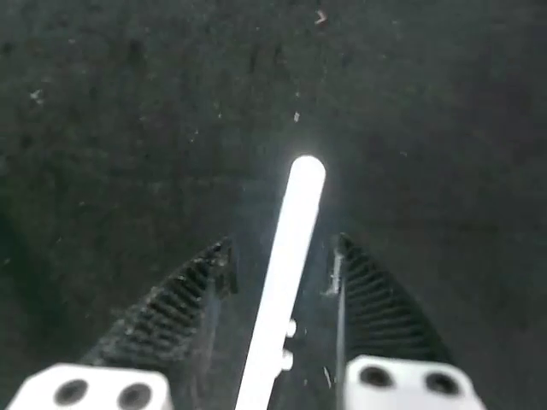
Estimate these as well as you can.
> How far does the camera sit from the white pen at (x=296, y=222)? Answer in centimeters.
13.9 centimeters
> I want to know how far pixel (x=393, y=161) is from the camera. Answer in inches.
5.4 inches
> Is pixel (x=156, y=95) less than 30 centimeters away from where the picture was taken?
yes
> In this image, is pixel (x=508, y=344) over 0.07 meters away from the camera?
yes
